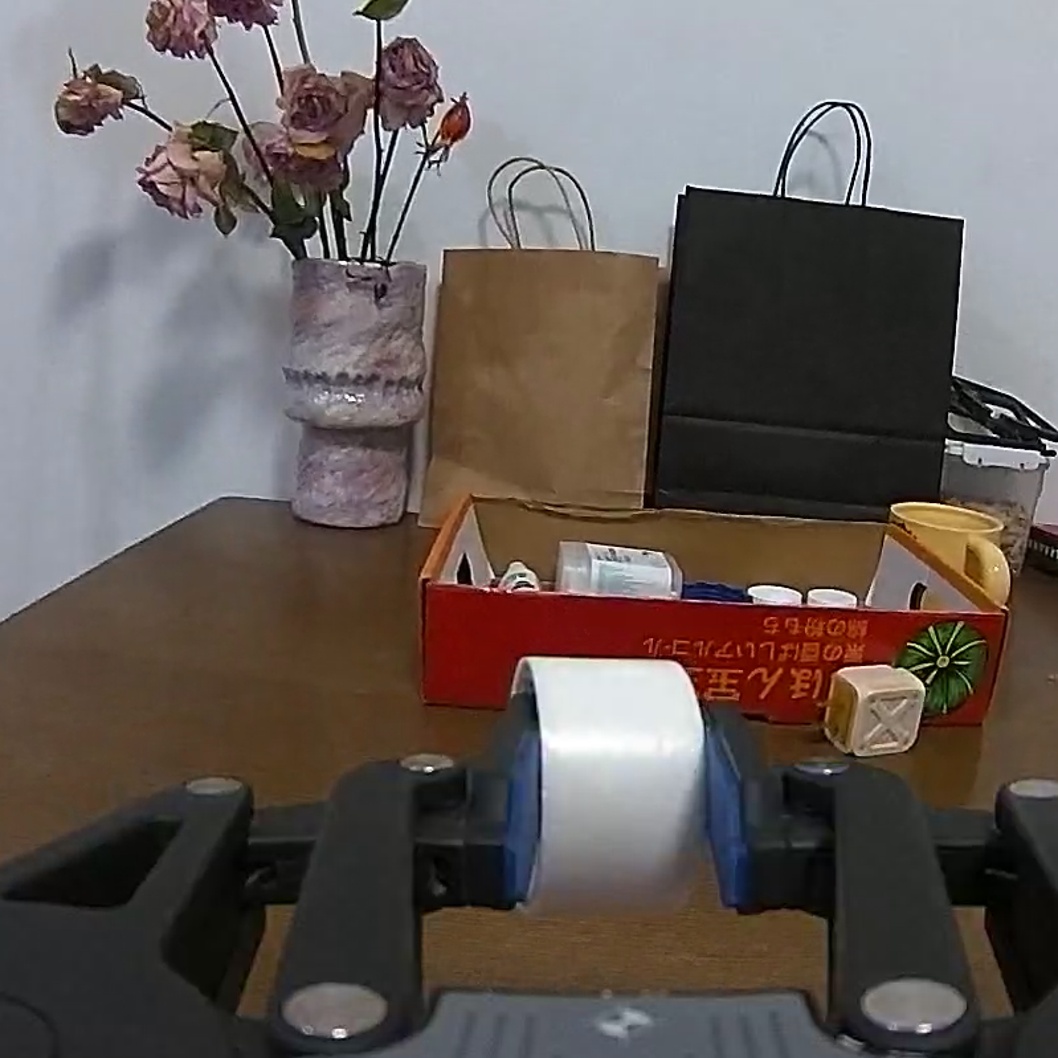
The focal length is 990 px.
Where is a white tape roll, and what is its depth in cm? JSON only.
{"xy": [621, 817], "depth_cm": 12.4}
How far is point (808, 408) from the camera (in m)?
0.85
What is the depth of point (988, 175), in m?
0.92
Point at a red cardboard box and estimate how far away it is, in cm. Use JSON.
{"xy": [923, 620], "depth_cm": 52.7}
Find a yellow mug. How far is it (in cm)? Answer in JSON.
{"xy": [967, 530], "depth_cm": 75.5}
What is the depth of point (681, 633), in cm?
51.8
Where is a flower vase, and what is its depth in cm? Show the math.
Position in the image: (356, 368)
Opposite edges: (288, 391), (424, 397)
Size in the image = √((424 − 288)² + (397 − 391)²) = 136 px
Physical size ≈ 12.4 cm
Distance from the camera = focal length × physical size / size in the image = 990 × 12.4 / 136 = 90.3 cm
